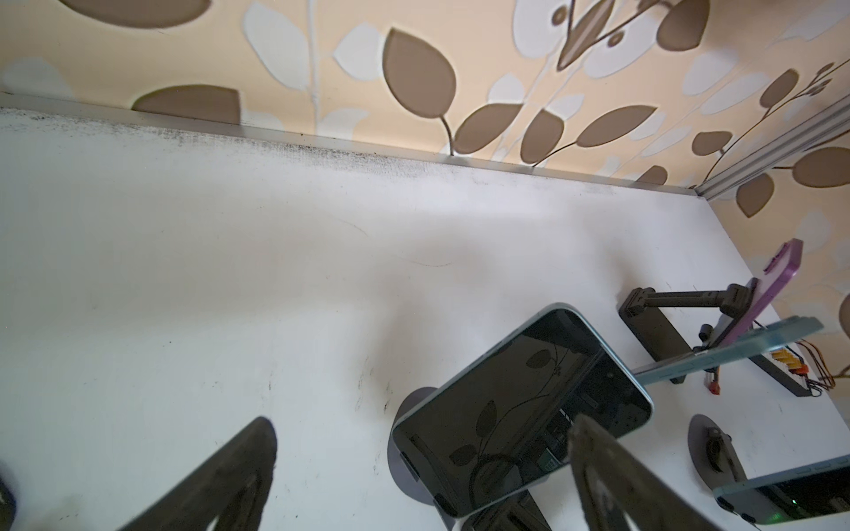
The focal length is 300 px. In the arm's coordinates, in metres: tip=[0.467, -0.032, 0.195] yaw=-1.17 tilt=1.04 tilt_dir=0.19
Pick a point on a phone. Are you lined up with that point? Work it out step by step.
Phone: at (479, 441)
Going straight down, the gripper lands at: (344, 448)
Error right in the image: about 0.068 m
Error up in the image: about 0.002 m
Image right, in the arm's axes = (cos(yaw), sin(yaw)) = (cos(-1.17), sin(-1.17)) = (0.390, -0.921)
Image up, in the arm's axes = (-sin(yaw), cos(yaw)) = (0.921, 0.390)
Move = error right * image right + error up * image up = 0.068 * (0.390, -0.921) + 0.002 * (0.921, 0.390) = (0.028, -0.062) m
Target = tip + move = (0.467, -0.032) + (0.028, -0.062) = (0.495, -0.094) m
Length of the move = sqrt(0.028^2 + (-0.062)^2) = 0.068 m
Lined up (within 0.02 m)? 0.068 >= 0.02, so no
